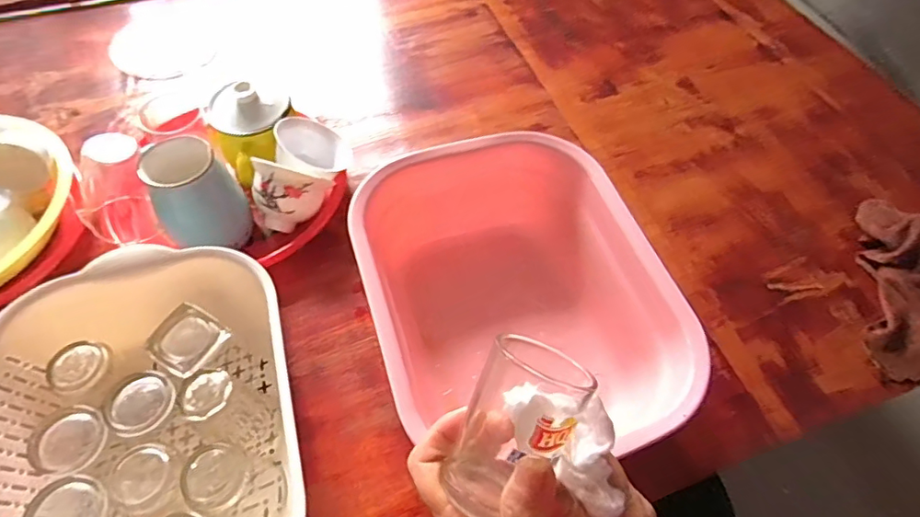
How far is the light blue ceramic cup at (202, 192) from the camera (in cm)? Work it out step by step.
Edges: (181, 134), (232, 248)
True size ≈ 12.3 cm
Apparent size = √((232 − 181)² + (248 − 134)²) = 125 px
Focal length ≈ 530 px
Distance = focal length × true size ÷ apparent size = 530 × 12.3 ÷ 125 = 52.2 cm
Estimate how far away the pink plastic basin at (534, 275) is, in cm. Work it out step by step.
Edges: (370, 316), (697, 316)
True size ≈ 29.2 cm
Apparent size = 697 − 370 = 327 px
Distance = focal length × true size ÷ apparent size = 530 × 29.2 ÷ 327 = 47.3 cm
